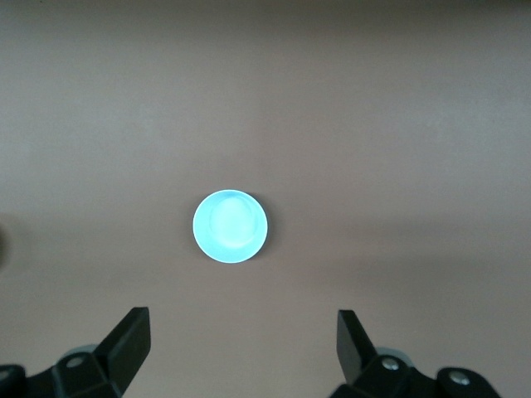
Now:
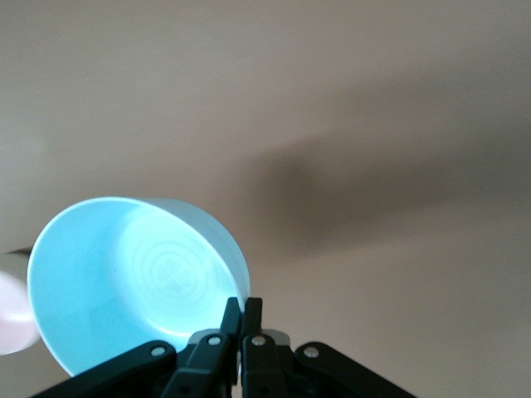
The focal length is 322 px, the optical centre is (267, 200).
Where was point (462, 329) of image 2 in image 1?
[258, 335]
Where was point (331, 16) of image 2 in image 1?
[213, 136]
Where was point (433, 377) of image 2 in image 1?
[237, 371]
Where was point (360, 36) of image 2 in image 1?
[225, 149]
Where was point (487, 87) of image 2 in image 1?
[281, 191]
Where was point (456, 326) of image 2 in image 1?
[255, 332]
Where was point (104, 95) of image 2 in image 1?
[81, 137]
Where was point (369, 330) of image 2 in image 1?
[201, 326]
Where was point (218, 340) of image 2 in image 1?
on the gripper
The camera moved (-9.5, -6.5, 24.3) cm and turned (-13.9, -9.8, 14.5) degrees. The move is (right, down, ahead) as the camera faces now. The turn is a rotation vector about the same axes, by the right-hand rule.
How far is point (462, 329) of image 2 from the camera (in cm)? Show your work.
Match in image 1: (258, 335)
Lens distortion: small
Corrected for the turn = (258, 335) rotated by (13.9, 9.8, -14.5) degrees = (335, 244)
Disparity in x = 335 - 462 = -127 px
Pixels from centre = 335 - 267 = 68 px
Depth = (focal length * move right - pixels from centre * move ahead) / disparity = (322 * (-9.5) - 68 * 24.3) / (-127) = (-3059 - 1652.4) / (-127) = -4711.4 / (-127) = 37.1 cm
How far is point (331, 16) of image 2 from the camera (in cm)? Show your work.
Match in image 1: (213, 136)
Lens distortion: small
Corrected for the turn = (213, 136) rotated by (13.9, 9.8, -14.5) degrees = (241, 62)
Disparity in x = 241 - 331 = -90 px
Pixels from centre = 241 - 267 = -26 px
Depth = (focal length * move right - pixels from centre * move ahead) / disparity = (322 * (-9.5) - (-26) * 24.3) / (-90) = (-3059 - (-631.8)) / (-90) = -2427.2 / (-90) = 27.0 cm
